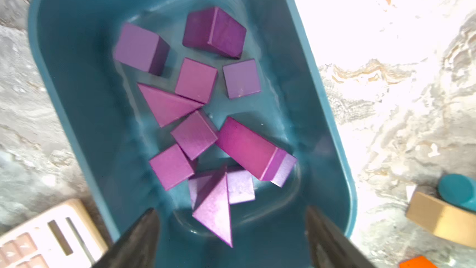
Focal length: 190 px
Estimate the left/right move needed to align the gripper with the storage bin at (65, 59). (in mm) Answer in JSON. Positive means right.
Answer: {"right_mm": -115}
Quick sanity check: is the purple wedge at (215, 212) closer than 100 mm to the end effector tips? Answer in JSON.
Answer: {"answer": true}
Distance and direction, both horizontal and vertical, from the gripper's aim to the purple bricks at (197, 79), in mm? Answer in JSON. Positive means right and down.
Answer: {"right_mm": -29, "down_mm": -39}
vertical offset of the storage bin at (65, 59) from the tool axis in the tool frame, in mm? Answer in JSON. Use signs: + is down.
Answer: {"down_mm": -58}
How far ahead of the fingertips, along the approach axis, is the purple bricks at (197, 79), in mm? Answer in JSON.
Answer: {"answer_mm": 84}
